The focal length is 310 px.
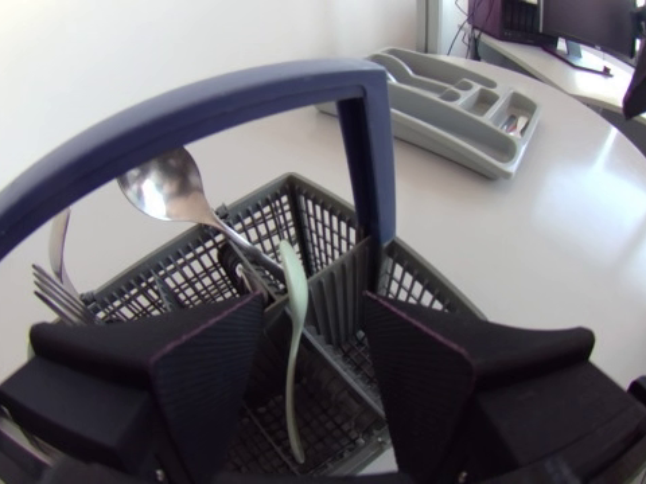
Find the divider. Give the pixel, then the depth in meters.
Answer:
[345, 291], 0.172 meters

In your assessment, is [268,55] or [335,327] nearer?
[335,327]

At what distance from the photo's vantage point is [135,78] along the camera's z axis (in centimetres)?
43.8

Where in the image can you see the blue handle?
(136,135)

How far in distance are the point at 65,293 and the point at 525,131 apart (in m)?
0.534

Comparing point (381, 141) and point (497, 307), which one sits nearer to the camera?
point (381, 141)

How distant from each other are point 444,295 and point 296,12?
0.778 metres

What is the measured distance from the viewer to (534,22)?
0.754 metres

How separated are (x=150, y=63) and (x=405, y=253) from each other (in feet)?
1.928

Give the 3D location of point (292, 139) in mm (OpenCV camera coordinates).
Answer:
(-45, -155, 441)

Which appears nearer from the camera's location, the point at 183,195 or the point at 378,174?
the point at 378,174

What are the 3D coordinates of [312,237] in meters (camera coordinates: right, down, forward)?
(-0.007, -0.003, 0.212)

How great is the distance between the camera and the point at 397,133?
1.319 feet

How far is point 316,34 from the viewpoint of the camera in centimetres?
69.3

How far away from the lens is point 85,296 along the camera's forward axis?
13.9cm

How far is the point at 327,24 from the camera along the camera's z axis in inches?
27.53

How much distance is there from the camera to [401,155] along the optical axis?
38.8cm

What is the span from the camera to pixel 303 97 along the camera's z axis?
78 mm

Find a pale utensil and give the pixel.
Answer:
[291, 402]

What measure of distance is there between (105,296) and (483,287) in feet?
0.975
